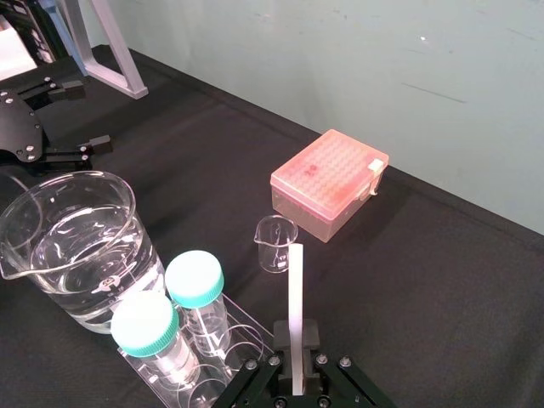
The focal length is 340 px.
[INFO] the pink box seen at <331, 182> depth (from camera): 14.0 inches
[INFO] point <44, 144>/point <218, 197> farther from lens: Point <218, 197>
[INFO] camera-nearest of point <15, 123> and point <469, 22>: Point <15, 123>
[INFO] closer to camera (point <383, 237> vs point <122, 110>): Point <383, 237>
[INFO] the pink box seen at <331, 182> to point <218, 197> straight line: 5.6 inches
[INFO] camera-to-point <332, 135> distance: 16.0 inches
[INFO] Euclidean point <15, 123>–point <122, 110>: 10.0 inches
